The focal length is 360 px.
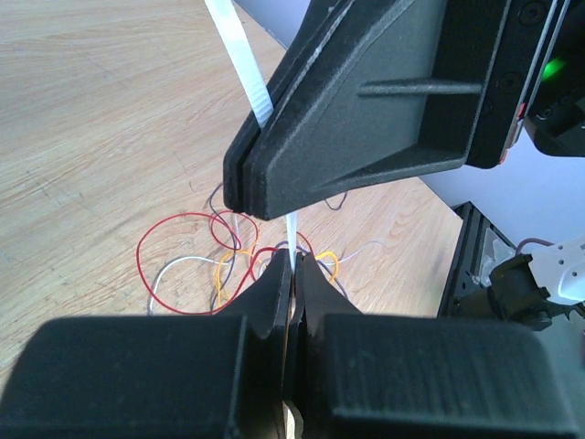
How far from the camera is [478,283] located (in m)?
0.624

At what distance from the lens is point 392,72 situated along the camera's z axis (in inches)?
3.65

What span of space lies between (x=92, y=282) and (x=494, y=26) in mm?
343

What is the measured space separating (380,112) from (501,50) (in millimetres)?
45

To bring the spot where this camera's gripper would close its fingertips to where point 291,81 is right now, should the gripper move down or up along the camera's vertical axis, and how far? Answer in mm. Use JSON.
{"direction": "up", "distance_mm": 48}

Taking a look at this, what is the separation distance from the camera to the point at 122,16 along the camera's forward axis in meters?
0.519

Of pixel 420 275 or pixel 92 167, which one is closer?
pixel 92 167

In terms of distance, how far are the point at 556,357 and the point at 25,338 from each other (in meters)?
0.783

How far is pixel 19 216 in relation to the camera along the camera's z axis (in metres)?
0.318

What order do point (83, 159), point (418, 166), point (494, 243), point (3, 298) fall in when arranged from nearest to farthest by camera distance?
point (418, 166) < point (3, 298) < point (83, 159) < point (494, 243)

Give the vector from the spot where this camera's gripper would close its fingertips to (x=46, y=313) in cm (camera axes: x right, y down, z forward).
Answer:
(-19.7, 5.8, 14.2)

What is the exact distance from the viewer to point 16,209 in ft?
1.048

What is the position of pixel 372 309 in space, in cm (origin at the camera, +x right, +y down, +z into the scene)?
(10.6, 11.9, 47.8)

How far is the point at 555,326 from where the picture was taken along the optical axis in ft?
2.245

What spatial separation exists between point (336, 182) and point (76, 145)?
385 mm

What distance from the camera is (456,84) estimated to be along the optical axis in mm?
105

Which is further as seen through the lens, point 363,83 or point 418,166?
point 418,166

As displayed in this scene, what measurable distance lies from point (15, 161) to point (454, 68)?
39.2 cm

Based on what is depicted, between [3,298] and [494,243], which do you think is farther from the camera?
[494,243]

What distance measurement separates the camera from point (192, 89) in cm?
51.8

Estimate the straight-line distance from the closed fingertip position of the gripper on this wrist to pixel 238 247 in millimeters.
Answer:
277

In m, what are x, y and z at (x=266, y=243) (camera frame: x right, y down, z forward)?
(-0.033, 0.029, 0.445)

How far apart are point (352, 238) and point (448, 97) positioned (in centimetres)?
42.8

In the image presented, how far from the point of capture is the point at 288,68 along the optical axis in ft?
0.260

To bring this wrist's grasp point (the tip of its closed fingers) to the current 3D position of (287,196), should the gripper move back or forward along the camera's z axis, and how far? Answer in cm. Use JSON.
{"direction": "back", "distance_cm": 7.2}

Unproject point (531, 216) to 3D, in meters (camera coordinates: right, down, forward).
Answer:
(0.494, -0.009, 0.734)

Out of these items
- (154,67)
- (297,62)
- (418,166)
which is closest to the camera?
(297,62)
